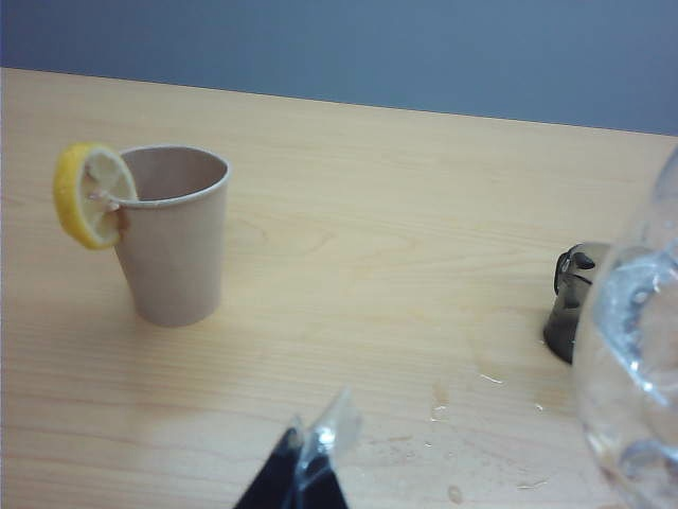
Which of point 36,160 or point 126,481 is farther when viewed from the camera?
point 36,160

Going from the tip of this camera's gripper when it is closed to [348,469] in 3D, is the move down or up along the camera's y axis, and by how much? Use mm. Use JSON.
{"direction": "down", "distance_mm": 65}

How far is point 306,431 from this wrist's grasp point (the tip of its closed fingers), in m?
0.163

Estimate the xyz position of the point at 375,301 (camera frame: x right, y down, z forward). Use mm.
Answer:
(19, 33, 340)

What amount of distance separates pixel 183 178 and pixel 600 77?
61.4cm

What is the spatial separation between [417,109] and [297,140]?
8.83 inches

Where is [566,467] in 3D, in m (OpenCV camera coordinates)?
(0.110, 0.107, 0.244)

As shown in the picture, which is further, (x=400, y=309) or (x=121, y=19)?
(x=121, y=19)

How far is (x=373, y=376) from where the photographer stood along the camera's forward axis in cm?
28.3

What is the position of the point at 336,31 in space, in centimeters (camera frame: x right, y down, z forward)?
(-1.6, -30.7, 66.0)

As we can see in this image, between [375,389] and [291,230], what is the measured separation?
17.9 centimetres

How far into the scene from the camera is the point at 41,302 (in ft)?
1.028

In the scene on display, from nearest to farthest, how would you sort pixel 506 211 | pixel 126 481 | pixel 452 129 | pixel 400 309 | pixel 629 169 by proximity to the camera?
pixel 126 481 → pixel 400 309 → pixel 506 211 → pixel 629 169 → pixel 452 129

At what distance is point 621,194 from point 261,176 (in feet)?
1.269

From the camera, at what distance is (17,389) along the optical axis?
0.840 feet

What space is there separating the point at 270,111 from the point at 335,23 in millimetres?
147

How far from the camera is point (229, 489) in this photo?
221 millimetres

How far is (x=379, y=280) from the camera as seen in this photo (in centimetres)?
36.0

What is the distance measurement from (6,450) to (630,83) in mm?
784

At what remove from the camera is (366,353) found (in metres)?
0.297

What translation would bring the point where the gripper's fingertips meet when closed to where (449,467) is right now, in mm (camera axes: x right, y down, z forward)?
(59, 66, 144)

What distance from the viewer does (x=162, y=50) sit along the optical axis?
0.691 metres

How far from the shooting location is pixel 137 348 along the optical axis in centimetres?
28.7

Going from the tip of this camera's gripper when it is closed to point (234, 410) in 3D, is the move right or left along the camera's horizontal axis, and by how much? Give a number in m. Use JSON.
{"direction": "left", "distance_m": 0.051}

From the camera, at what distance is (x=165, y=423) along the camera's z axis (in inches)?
9.71

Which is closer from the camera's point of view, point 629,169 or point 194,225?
point 194,225

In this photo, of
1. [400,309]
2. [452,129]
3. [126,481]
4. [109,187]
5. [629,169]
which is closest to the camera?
[126,481]
